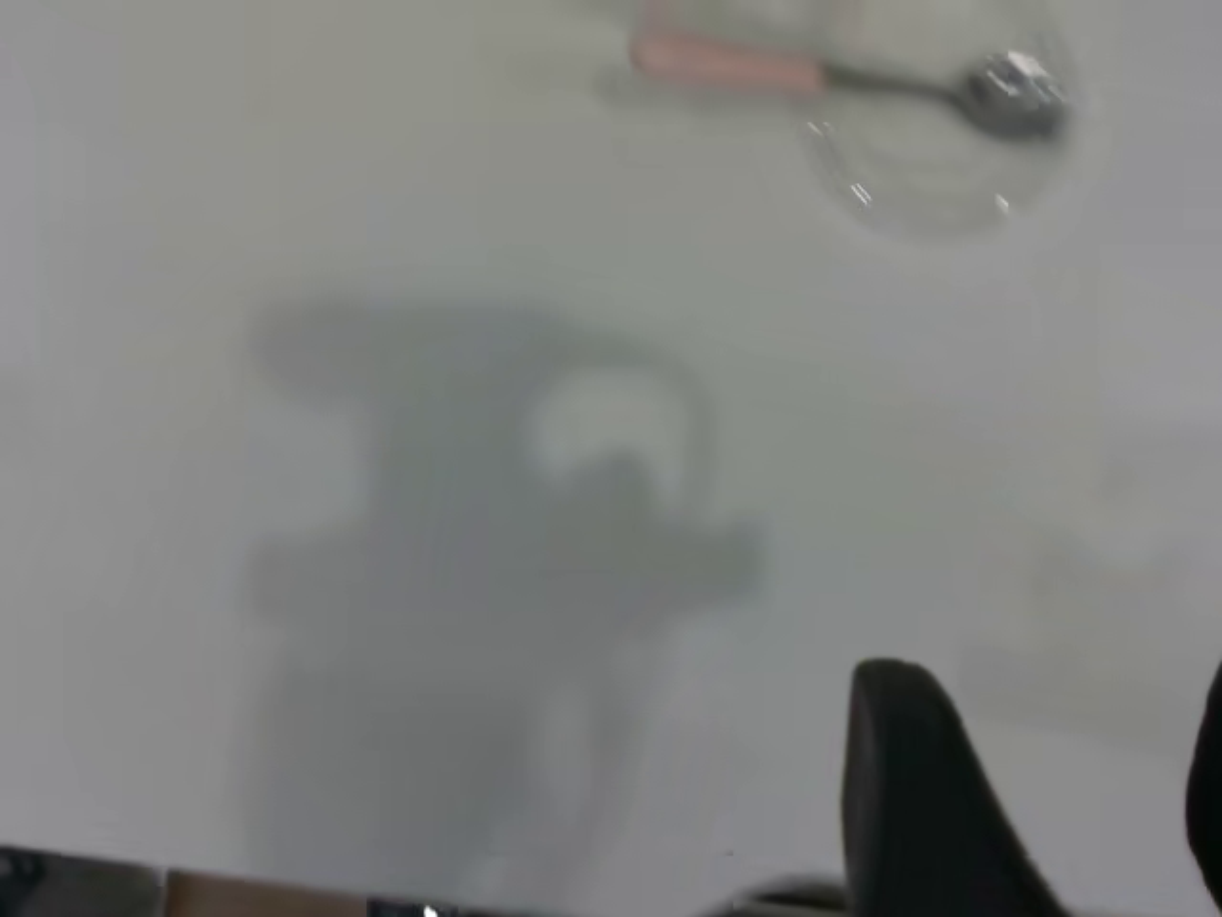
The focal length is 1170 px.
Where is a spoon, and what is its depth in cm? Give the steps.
Position in the image: (1007, 94)
Edge pixels: (648, 76), (1064, 99)
Apparent size = √((1064 - 648)² + (99 - 76)²) = 417 px
True size ≈ 13.6 cm
Depth = focal length × true size / apparent size = 1170 × 13.6 / 417 = 38.2 cm
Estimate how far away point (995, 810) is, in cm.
9.4
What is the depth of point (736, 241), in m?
0.375
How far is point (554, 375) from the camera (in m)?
0.371
